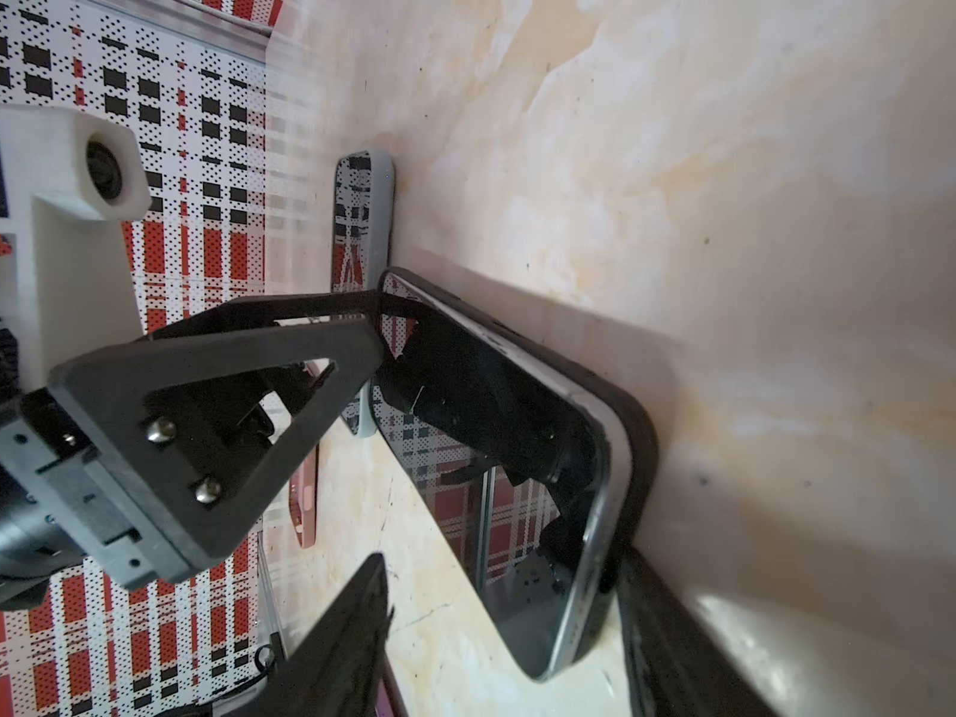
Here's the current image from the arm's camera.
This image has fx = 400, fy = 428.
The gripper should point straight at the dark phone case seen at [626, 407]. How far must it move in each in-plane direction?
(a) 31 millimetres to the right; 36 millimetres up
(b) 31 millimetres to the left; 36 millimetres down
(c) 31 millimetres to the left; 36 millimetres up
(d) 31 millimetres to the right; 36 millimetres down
a
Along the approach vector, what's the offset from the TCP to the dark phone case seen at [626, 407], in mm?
14 millimetres
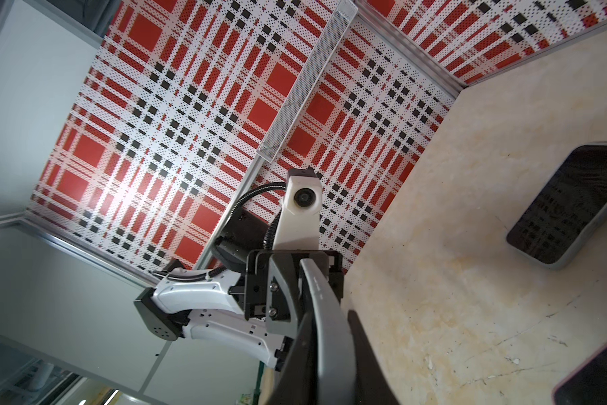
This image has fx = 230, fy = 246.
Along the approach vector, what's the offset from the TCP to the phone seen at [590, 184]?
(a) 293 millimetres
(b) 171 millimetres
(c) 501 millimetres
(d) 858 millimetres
b
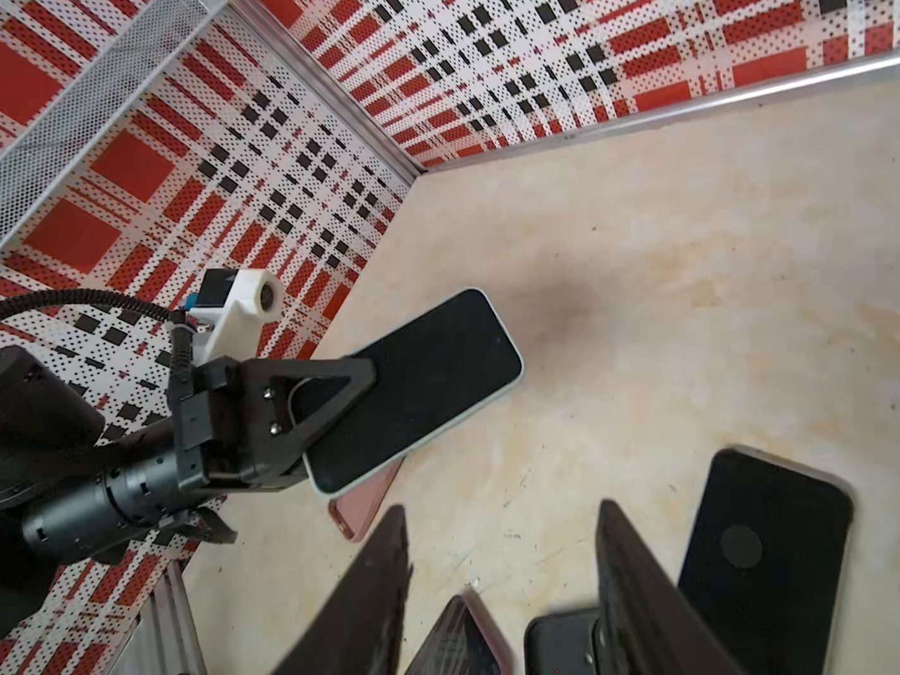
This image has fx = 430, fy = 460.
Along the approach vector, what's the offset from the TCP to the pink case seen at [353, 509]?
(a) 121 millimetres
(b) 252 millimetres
b
